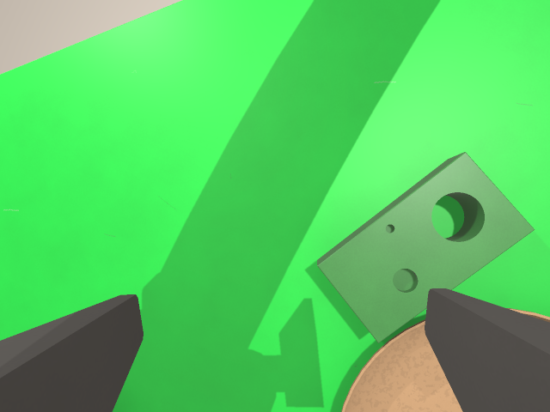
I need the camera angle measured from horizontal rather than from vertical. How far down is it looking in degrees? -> approximately 82°
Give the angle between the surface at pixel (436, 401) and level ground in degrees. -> approximately 0°
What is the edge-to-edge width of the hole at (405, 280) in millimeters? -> approximately 13mm
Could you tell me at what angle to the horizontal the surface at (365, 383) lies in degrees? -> approximately 28°
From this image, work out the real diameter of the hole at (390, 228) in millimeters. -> approximately 5mm
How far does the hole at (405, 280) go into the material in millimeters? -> approximately 5mm
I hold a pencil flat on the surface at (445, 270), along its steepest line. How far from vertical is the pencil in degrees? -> approximately 90°
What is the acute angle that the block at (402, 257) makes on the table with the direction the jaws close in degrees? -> approximately 37°
